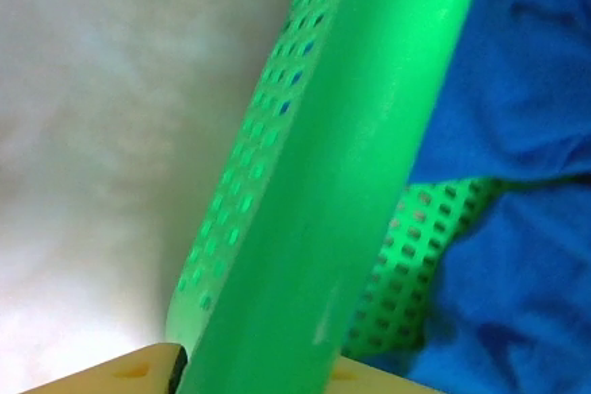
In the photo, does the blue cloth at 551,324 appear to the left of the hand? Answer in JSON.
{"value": false}
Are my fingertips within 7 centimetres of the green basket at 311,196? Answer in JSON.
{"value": true}
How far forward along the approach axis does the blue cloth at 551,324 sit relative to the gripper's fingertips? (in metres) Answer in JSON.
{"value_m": 0.067}
